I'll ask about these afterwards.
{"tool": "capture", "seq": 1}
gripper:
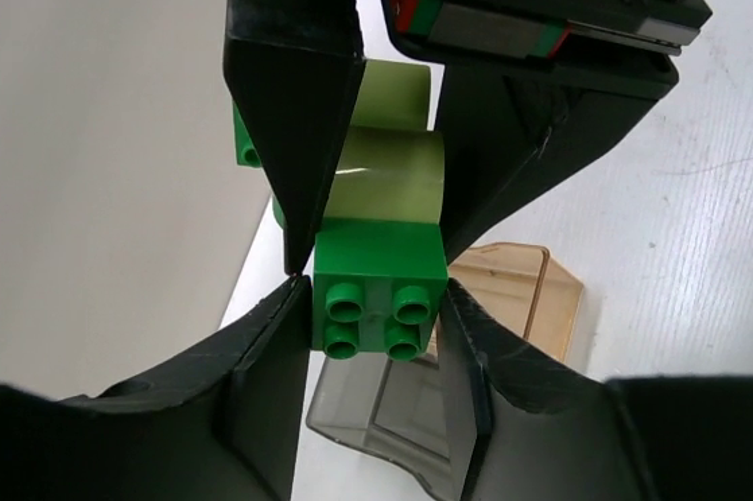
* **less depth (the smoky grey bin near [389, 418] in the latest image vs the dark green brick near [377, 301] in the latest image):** the dark green brick
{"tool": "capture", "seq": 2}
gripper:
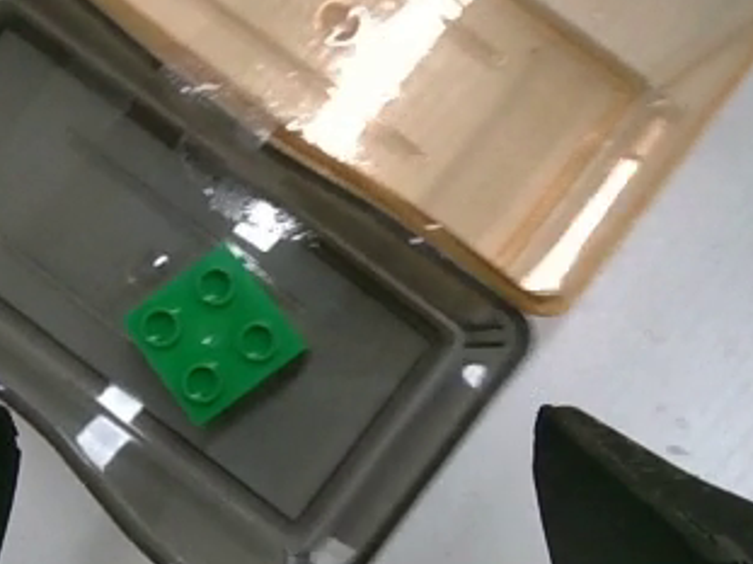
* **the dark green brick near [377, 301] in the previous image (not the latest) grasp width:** 1.2 inches
